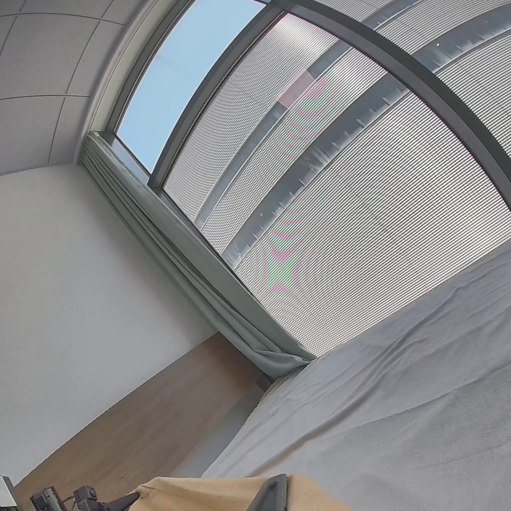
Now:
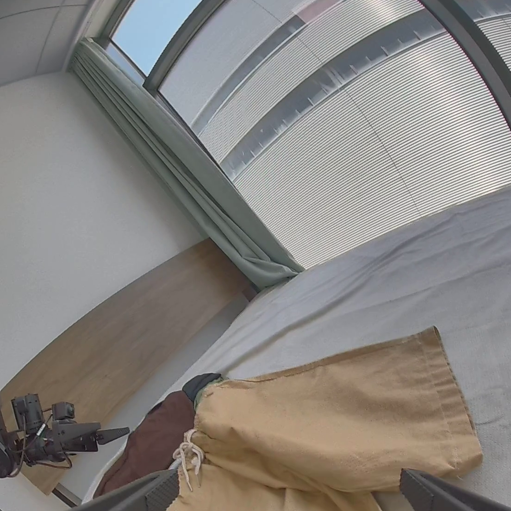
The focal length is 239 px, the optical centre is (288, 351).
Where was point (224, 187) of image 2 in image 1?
[229, 282]
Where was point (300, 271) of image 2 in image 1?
[311, 359]
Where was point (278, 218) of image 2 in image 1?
[285, 310]
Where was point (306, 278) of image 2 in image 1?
[318, 369]
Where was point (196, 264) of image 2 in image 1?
[209, 360]
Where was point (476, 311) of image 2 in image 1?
[498, 426]
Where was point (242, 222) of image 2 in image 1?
[251, 317]
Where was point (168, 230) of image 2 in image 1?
[180, 326]
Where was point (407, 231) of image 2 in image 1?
[412, 313]
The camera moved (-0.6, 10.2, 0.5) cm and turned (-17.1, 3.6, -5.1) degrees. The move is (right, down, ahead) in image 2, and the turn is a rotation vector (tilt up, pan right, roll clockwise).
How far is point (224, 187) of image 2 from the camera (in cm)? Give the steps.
In image 1: (229, 282)
Lens distortion: too large to triangulate
Depth by eye ≈ 109.0 cm
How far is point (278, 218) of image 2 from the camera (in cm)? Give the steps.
In image 1: (285, 310)
Lens distortion: too large to triangulate
Depth by eye ≈ 121.1 cm
